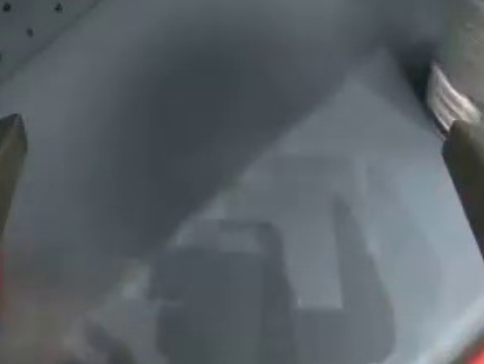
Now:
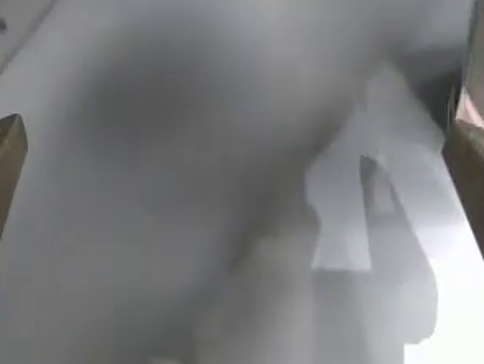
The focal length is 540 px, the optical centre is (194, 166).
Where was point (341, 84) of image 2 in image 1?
[374, 30]
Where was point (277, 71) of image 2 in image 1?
[326, 17]
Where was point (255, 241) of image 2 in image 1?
[292, 129]
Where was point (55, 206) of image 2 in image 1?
[136, 94]
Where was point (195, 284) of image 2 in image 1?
[240, 155]
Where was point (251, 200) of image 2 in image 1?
[293, 102]
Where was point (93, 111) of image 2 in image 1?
[176, 31]
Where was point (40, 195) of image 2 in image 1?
[125, 85]
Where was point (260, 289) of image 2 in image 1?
[291, 162]
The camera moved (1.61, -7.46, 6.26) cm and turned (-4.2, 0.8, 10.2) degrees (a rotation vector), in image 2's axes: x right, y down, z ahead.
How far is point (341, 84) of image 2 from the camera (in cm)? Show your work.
Match in image 1: (374, 30)
Lens distortion: small
Without the rotation = (374, 30) rotated by (4.2, -0.8, -10.2) degrees = (339, -42)
Parallax in y = -42 - 84 = -126 px
Pixels from centre = -42 - 166 = -208 px
Depth = (focal length * move down - pixels from centre * move ahead) / parallax = (540 * (-7.46) - (-208) * 6.26) / (-126) = (-4028.4 - (-1302.08)) / (-126) = -2726.32 / (-126) = 21.6 cm
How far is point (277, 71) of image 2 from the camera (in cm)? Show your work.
Match in image 1: (326, 17)
Lens distortion: small
Without the rotation = (326, 17) rotated by (4.2, -0.8, -10.2) degrees = (289, -47)
Parallax in y = -47 - 71 = -118 px
Pixels from centre = -47 - 166 = -213 px
Depth = (focal length * move down - pixels from centre * move ahead) / parallax = (540 * (-7.46) - (-213) * 6.26) / (-118) = (-4028.4 - (-1333.38)) / (-118) = -2695.02 / (-118) = 22.8 cm
